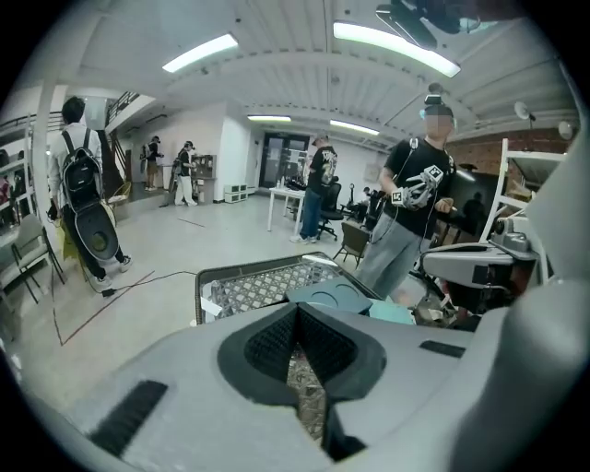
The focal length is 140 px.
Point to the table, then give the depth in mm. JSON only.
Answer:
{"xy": [258, 282], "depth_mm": 496}

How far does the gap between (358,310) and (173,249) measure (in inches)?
82.32

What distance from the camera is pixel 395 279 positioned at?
2.852 feet

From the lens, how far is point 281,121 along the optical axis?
3775mm

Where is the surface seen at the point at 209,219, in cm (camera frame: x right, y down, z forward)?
(-172.0, -31.2, 252.2)

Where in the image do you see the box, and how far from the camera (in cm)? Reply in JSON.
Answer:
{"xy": [327, 298], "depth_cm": 38.5}

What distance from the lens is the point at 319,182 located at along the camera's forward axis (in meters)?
1.86

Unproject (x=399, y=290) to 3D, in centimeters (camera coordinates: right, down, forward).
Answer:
(137.0, 73.4, 152.2)

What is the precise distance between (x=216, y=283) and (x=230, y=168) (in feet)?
14.07

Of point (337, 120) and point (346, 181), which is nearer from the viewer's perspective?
point (337, 120)

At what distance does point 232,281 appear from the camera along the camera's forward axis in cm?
46.8

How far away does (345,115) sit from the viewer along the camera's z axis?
2898mm

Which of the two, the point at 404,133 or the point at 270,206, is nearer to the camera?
the point at 270,206

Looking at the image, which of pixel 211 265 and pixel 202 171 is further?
pixel 202 171

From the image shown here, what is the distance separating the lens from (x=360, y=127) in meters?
2.70

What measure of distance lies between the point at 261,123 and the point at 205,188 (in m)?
3.19

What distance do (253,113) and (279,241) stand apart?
4001mm

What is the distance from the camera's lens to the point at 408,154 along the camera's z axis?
0.64 meters

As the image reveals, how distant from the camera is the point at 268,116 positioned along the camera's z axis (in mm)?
2947
